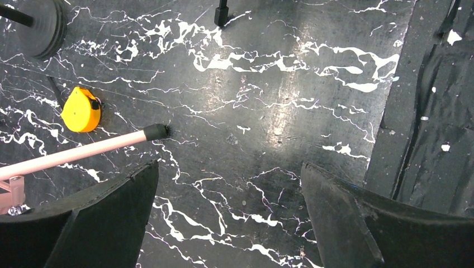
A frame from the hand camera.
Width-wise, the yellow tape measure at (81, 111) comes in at 58 mm.
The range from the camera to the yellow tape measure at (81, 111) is 343 mm.
